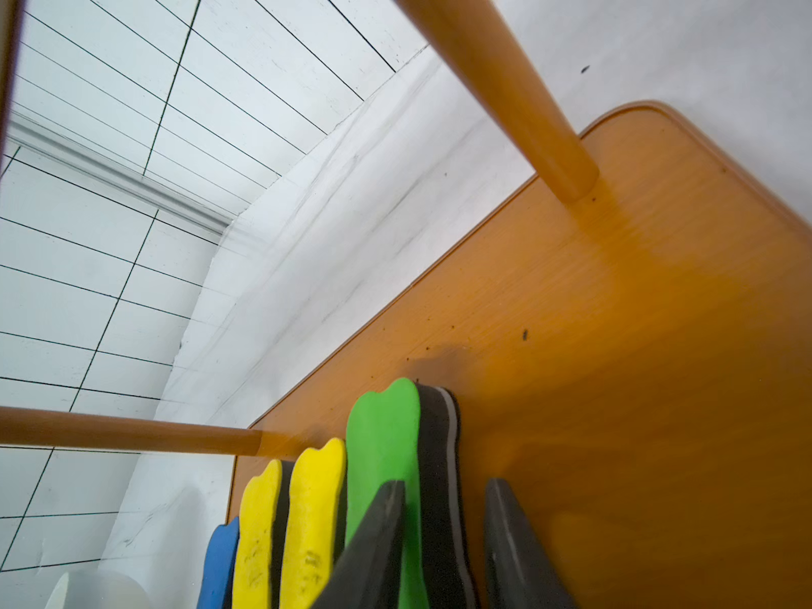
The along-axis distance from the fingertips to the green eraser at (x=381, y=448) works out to 14mm.
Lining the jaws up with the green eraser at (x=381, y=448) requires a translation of 21mm left and 3mm up.
